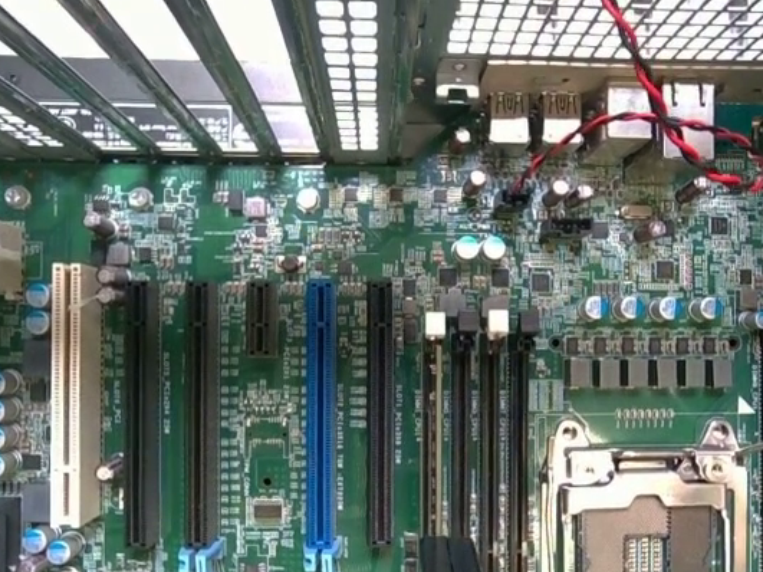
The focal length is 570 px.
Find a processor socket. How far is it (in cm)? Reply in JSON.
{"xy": [644, 528], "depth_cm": 20.3}
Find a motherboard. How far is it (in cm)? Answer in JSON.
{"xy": [280, 374], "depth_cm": 20.0}
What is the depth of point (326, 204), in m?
0.202
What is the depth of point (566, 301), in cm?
20.5
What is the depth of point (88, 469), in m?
0.187
